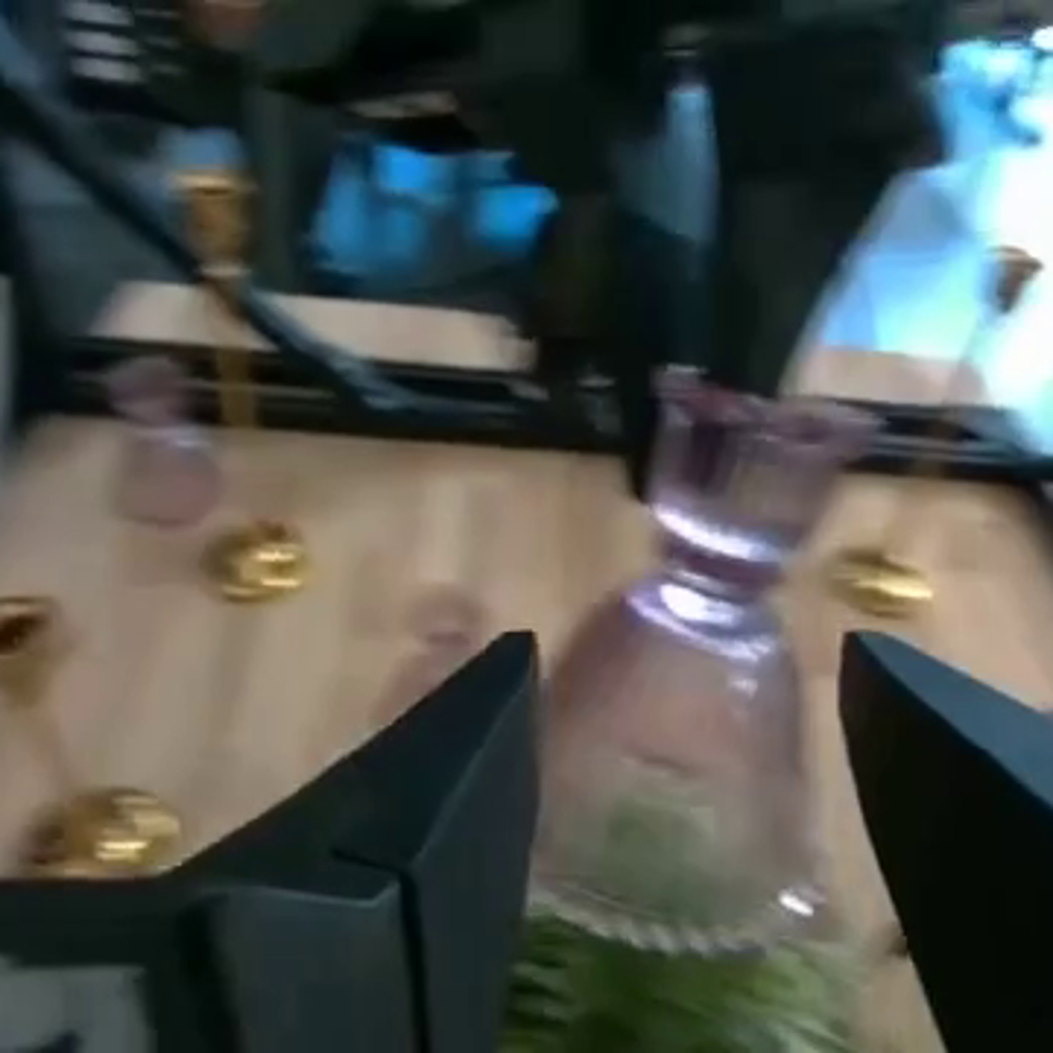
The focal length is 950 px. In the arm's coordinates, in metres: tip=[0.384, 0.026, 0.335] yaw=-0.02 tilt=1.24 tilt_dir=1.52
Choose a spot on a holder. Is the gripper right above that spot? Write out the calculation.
Holder: pixel (709, 659)
Going straight down, the gripper lands at: (650, 953)
Offset right in the image ≈ 0.007 m
Offset up in the image ≈ 0.036 m
Image right, in the arm's axes = (cos(yaw), sin(yaw)) = (cos(-0.02), sin(-0.02)) = (1.000, -0.020)
Image up, in the arm's axes = (-sin(yaw), cos(yaw)) = (0.020, 1.000)
Move = offset right × image right + offset up × image up = 0.007 × (1.000, -0.020) + 0.036 × (0.020, 1.000) = (0.008, 0.036) m
New position = tip + move = (0.384, 0.026) + (0.008, 0.036) = (0.392, 0.062) m
Distance to move = √(0.008² + 0.036²) = 0.037 m
Lined up (within 0.02 m)? 0.037 ≥ 0.02, so no
